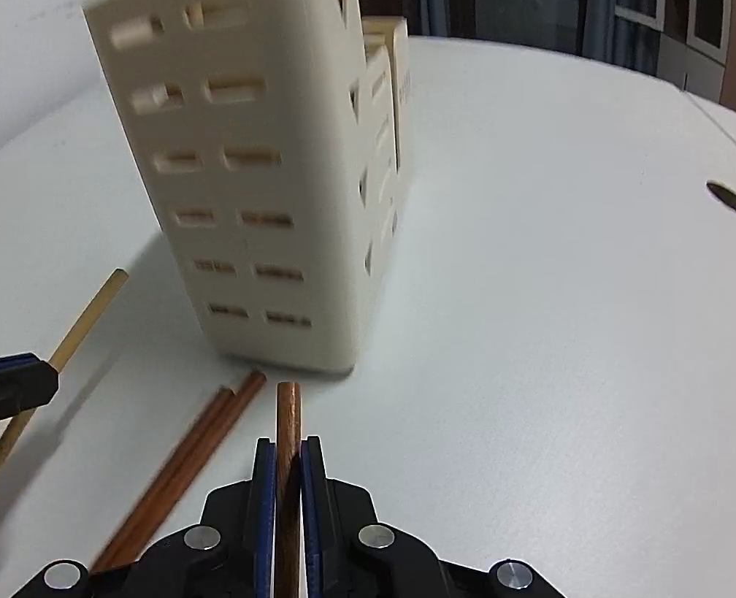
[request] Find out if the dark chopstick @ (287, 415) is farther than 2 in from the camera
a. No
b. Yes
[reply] b. Yes
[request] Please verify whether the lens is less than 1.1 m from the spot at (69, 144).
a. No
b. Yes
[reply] b. Yes
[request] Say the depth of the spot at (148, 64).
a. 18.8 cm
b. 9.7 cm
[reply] b. 9.7 cm
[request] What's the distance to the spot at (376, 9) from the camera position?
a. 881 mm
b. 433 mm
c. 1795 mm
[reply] c. 1795 mm
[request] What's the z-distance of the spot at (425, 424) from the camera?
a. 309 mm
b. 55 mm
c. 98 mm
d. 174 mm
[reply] d. 174 mm
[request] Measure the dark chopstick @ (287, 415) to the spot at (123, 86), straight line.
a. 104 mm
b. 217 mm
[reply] a. 104 mm
